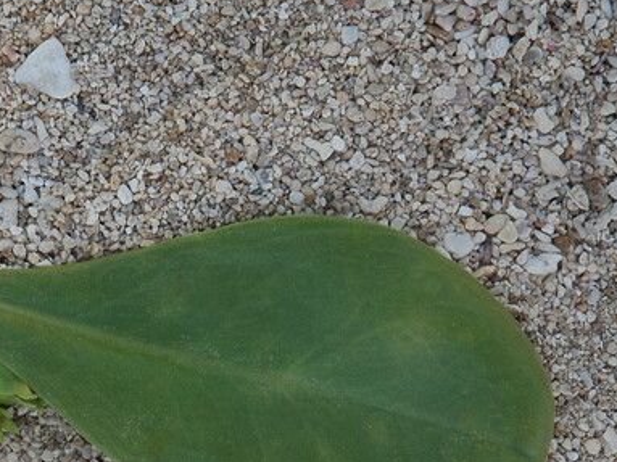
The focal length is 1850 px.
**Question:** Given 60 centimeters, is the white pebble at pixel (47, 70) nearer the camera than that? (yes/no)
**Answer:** yes

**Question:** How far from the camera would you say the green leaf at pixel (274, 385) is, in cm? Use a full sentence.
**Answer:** The distance between the lens and the green leaf at pixel (274, 385) is 33 centimeters.

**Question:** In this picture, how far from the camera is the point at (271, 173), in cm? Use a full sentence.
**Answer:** The depth of the point at (271, 173) is 34 centimeters.

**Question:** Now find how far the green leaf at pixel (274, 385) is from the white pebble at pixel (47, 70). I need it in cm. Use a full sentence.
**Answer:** The segment joining the white pebble at pixel (47, 70) and the green leaf at pixel (274, 385) has a length of 7 centimeters.

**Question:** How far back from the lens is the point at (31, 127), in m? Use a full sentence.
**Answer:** Along the camera's viewing axis, the point at (31, 127) is 0.34 meters out.

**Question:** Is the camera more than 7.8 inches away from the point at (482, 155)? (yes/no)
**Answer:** yes

